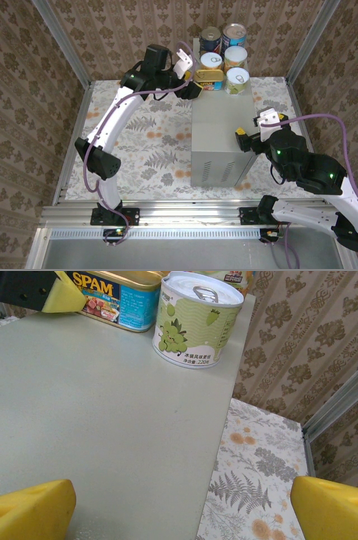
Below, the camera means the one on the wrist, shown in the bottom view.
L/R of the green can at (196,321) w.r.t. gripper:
right
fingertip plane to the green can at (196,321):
12 centimeters
